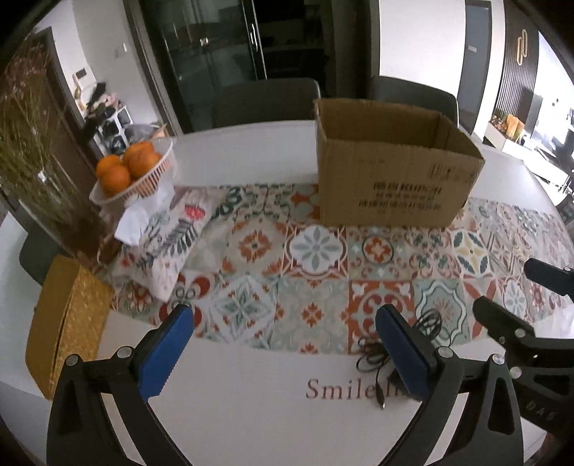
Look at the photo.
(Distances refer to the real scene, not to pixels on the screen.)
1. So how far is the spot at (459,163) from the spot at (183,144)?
~698 mm
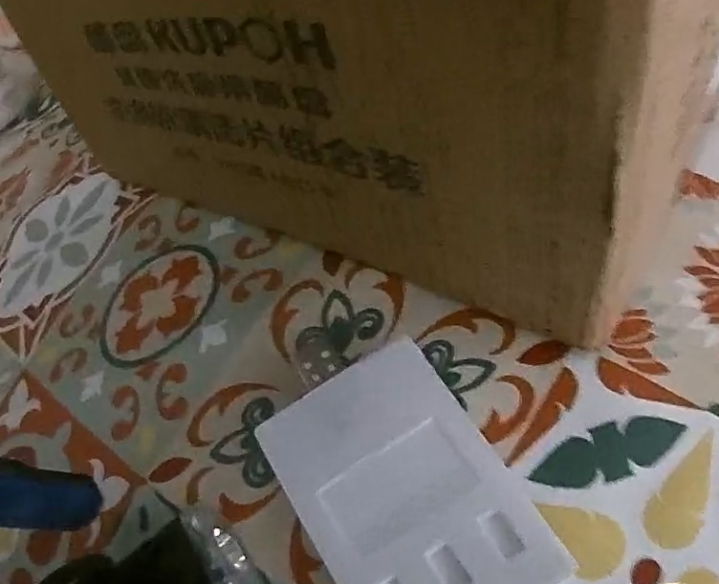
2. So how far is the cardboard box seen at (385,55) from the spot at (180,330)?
~127 mm
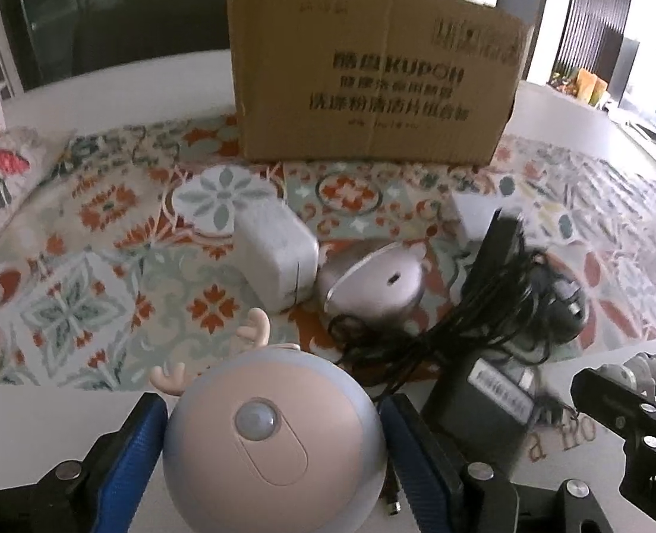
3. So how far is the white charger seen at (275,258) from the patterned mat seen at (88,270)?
~137 mm
